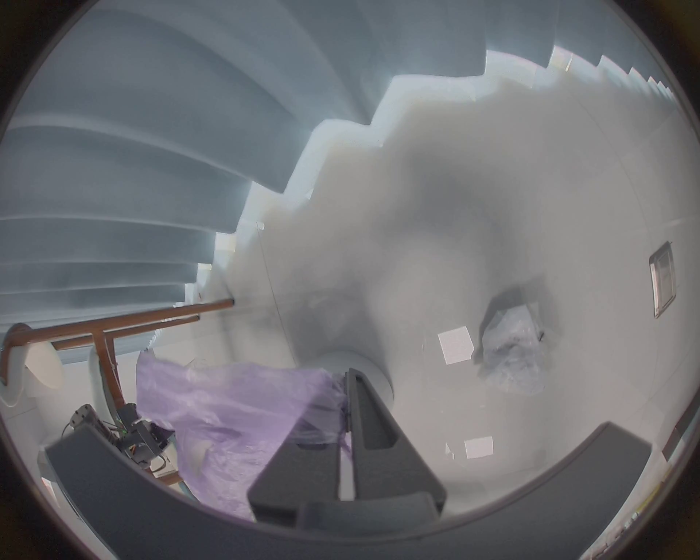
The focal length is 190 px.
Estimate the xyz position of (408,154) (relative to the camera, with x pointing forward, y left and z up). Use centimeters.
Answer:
(26.3, -9.5, 20.1)

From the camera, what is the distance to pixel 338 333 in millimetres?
349

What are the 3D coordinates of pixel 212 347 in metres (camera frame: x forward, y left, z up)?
(0.645, 0.560, -0.275)

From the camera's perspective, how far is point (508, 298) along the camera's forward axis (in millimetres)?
215

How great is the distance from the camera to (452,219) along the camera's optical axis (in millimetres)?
246

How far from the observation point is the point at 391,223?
287mm

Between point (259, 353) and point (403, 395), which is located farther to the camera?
point (259, 353)

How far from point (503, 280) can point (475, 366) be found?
13.3 centimetres

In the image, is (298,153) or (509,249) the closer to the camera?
(509,249)

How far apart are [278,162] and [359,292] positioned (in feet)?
0.904

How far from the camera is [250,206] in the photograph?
467 mm

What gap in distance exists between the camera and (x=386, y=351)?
1.027 feet

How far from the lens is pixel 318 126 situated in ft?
1.132

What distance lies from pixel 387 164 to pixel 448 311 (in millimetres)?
252

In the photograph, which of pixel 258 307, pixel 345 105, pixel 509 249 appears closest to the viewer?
pixel 509 249

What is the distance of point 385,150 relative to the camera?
28.0 cm

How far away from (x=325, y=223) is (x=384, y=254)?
0.129 meters

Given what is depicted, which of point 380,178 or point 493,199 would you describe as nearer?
point 493,199

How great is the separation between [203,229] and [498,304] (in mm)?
590

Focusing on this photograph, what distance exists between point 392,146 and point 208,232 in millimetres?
524

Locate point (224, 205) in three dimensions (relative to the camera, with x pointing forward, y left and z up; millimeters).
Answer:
(371, 287, 170)

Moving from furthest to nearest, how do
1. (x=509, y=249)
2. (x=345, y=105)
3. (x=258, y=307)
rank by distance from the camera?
(x=258, y=307), (x=345, y=105), (x=509, y=249)

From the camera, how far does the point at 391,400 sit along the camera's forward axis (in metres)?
0.305
